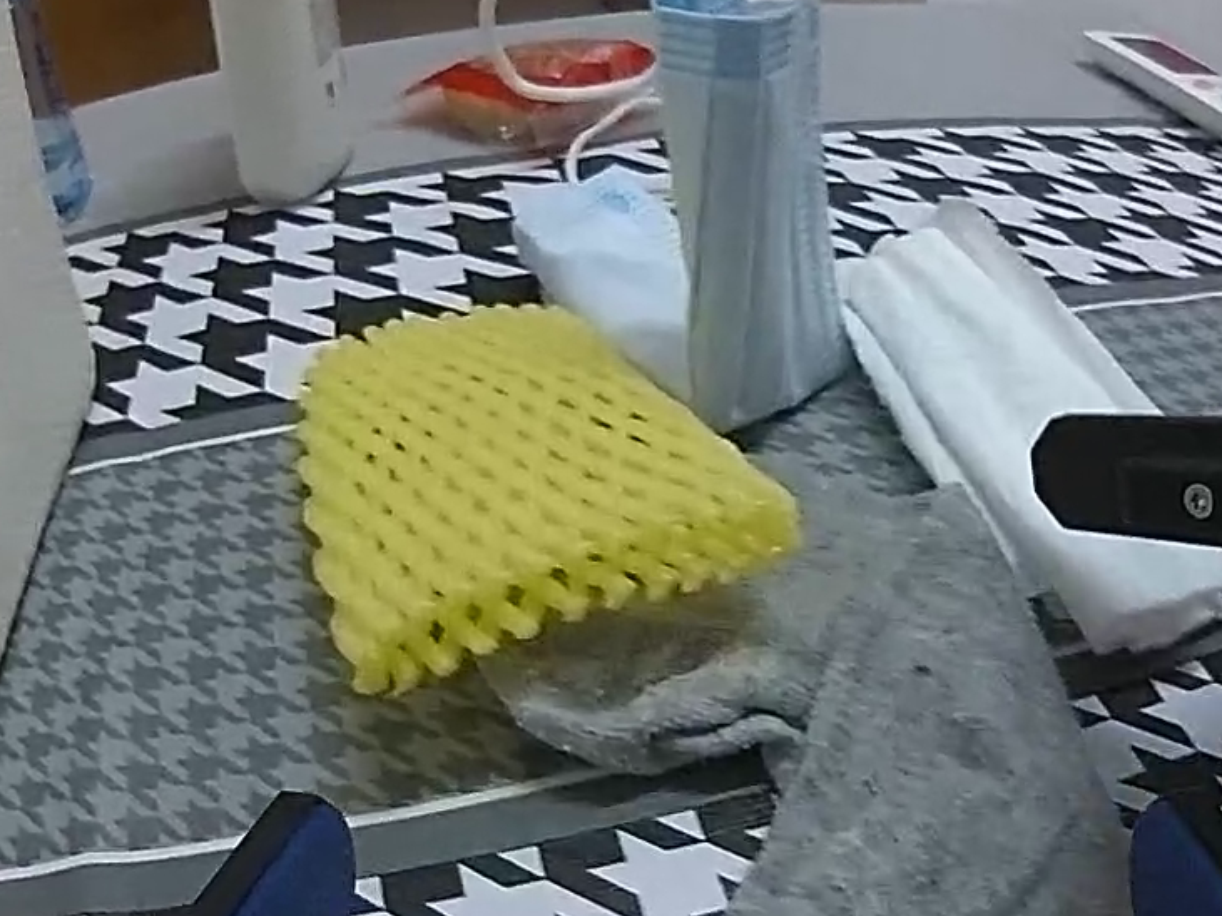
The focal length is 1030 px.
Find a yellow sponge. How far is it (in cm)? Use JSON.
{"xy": [502, 482], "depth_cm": 15.7}
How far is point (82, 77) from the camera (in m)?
1.403
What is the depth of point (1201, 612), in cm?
17.3
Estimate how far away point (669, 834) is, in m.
0.150
